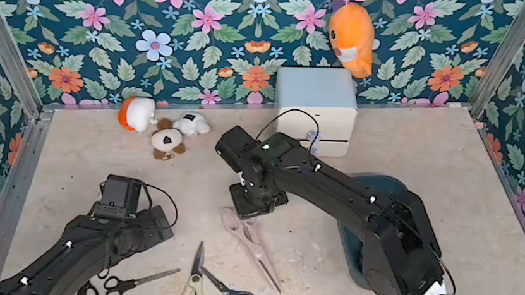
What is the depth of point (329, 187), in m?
0.648
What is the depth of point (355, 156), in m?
1.130
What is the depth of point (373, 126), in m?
1.194
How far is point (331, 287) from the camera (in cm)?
91.9
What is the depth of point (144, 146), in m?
1.146
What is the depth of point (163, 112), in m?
1.223
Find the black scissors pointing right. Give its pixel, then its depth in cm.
(113, 287), 91.4 cm
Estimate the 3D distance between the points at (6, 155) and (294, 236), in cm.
73.4
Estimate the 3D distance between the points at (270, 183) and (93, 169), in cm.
54.6
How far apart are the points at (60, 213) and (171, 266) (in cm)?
29.0
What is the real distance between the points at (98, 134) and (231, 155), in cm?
50.7
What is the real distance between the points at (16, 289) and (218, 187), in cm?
62.7
